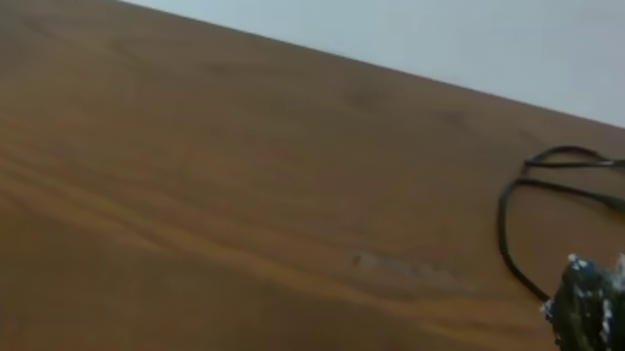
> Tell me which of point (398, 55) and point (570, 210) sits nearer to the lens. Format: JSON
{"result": "point (570, 210)"}
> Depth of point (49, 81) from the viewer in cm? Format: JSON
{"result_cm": 44.1}
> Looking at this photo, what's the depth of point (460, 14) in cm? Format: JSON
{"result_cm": 57.2}
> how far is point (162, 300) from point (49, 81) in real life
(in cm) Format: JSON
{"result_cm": 24.3}
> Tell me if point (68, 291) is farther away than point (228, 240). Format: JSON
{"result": false}
